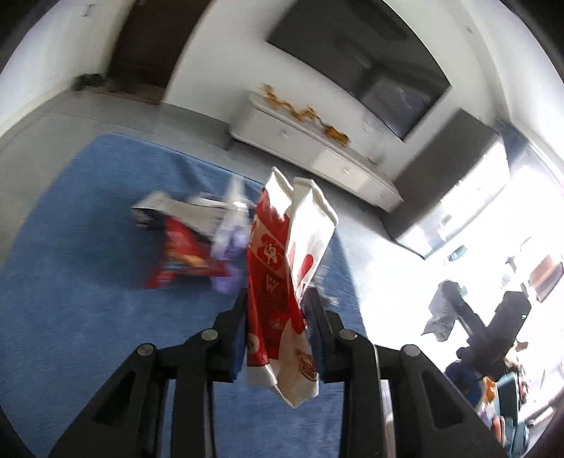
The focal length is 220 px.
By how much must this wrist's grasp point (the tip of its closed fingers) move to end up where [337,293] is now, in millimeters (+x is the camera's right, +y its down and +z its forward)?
(120, 81, 296)

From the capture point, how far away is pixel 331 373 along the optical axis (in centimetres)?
6.5

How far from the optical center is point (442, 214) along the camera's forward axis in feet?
6.085

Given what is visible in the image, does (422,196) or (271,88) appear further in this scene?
(422,196)

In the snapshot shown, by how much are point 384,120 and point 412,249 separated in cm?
160.0

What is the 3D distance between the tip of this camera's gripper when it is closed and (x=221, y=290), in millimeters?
188

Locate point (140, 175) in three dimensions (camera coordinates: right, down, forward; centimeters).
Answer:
(-25.1, -11.1, 32.2)

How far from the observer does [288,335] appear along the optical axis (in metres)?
0.101

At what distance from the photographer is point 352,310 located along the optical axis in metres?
0.419

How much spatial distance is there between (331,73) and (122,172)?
1.618m

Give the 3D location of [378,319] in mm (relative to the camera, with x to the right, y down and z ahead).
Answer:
(644, 534, 1229)

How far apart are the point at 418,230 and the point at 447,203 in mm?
462

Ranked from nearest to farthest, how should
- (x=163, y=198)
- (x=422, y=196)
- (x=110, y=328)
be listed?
(x=110, y=328) < (x=163, y=198) < (x=422, y=196)

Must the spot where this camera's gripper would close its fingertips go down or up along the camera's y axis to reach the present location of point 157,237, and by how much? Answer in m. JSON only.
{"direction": "up", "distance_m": 0.034}

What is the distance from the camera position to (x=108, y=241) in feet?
0.760

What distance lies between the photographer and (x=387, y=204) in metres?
2.122

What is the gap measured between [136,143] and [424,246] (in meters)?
2.937

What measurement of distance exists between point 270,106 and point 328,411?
5.208ft

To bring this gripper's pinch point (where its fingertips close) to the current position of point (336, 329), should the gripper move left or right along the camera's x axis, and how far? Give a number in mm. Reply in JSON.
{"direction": "right", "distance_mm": 24}

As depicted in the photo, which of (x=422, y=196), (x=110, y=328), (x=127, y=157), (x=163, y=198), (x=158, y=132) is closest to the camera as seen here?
(x=110, y=328)

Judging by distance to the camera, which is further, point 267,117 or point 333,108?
point 333,108

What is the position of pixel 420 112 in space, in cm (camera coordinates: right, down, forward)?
(135.3, -120.0, 149.1)

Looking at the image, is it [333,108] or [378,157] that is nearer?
[333,108]

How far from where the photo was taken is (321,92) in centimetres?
140.5

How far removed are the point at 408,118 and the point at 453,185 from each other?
0.790 meters

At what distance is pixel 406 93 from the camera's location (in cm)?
136.0

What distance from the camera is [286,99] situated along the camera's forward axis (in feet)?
4.696
